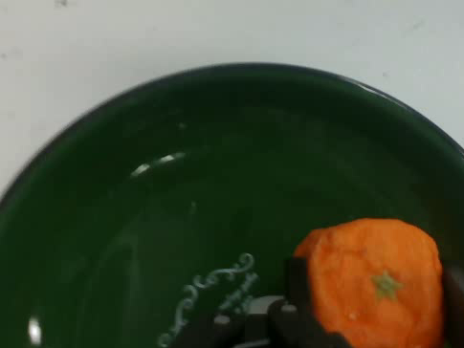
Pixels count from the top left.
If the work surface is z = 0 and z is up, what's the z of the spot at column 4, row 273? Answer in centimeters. ~2.6 centimetres
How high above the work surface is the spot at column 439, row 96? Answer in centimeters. ~0.0 centimetres
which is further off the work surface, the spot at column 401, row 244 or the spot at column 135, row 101 The spot at column 401, row 244
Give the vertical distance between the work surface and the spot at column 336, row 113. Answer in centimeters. ~2.1 centimetres
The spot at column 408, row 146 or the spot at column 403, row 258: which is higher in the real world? The spot at column 403, row 258
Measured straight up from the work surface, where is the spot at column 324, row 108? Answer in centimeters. ~2.2 centimetres
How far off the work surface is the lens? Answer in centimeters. ~24.8 centimetres
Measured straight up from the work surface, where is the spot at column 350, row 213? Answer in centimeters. ~0.0 centimetres
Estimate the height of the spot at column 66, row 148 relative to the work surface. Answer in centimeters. ~3.3 centimetres
